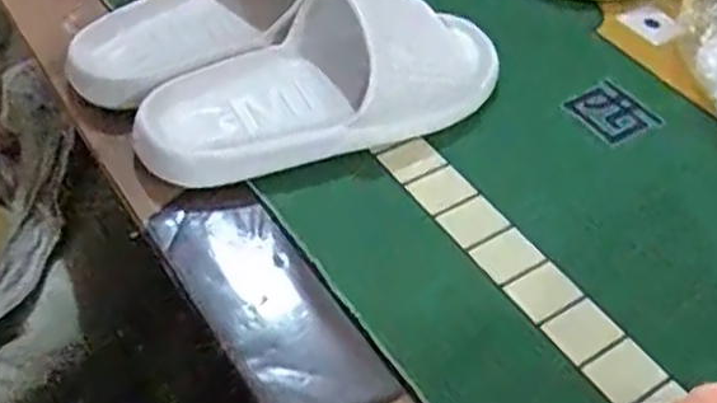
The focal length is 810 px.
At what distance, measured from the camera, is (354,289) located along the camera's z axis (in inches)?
18.53

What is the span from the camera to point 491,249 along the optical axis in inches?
19.14

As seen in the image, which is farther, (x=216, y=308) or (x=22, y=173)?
(x=22, y=173)

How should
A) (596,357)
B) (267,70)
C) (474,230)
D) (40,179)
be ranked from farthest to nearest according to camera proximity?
(40,179)
(267,70)
(474,230)
(596,357)

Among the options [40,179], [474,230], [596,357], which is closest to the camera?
[596,357]

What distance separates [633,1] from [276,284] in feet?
1.385

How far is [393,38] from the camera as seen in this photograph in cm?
53.7

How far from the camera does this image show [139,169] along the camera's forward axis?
508 mm

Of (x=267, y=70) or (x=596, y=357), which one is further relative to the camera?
(x=267, y=70)

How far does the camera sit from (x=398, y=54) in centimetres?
53.3

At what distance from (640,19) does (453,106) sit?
0.234 meters

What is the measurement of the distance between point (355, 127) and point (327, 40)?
0.073m

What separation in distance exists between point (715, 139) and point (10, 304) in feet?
1.645

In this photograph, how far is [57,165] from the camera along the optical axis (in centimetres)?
65.1

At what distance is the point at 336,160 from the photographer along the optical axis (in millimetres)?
517

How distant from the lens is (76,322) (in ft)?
1.844

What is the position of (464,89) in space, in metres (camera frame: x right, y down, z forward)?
(0.073, -0.077, 0.559)

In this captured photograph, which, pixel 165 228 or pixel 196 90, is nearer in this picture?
pixel 165 228

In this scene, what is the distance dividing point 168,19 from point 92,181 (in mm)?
136

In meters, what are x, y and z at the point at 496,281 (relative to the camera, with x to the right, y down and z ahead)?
(0.079, 0.046, 0.469)

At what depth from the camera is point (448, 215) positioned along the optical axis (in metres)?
0.503

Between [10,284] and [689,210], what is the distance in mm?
467

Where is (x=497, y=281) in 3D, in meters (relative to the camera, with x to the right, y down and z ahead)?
(0.080, 0.046, 0.468)
